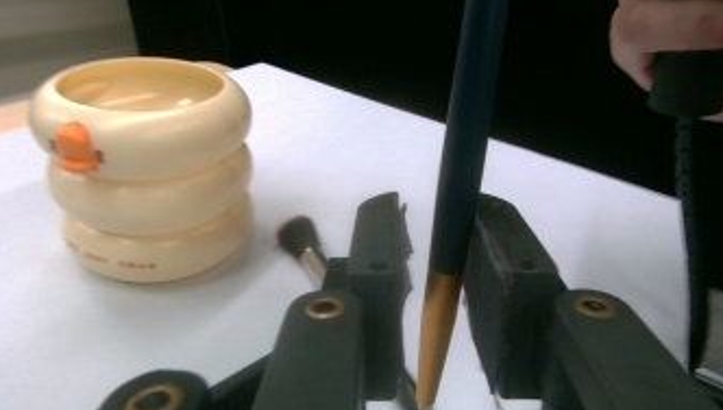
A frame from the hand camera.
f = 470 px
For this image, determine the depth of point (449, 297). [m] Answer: 0.095 m
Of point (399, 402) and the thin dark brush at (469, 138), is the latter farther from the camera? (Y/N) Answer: N
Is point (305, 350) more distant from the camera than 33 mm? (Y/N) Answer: Y
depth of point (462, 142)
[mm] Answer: 85 mm
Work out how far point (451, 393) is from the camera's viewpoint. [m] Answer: 0.223 m
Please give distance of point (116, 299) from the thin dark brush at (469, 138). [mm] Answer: 232 mm
